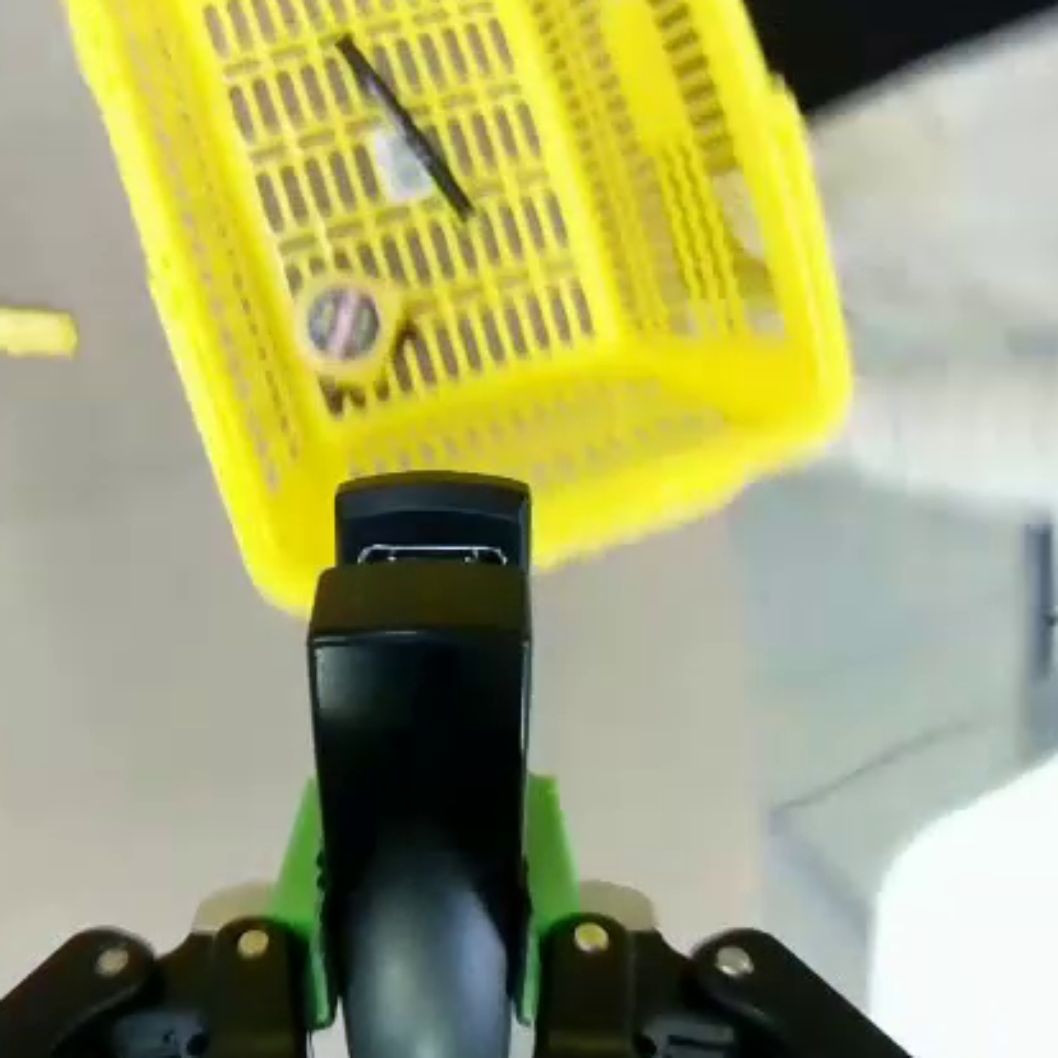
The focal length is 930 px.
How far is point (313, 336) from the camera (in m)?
0.48
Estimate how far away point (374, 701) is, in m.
0.12
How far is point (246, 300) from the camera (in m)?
0.43
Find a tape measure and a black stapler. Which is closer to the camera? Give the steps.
Tape measure: at (343, 323), depth ≈ 47.8 cm
Black stapler: at (420, 857), depth ≈ 12.5 cm
Compare the depths: 12.5 < 47.8
Closer: black stapler
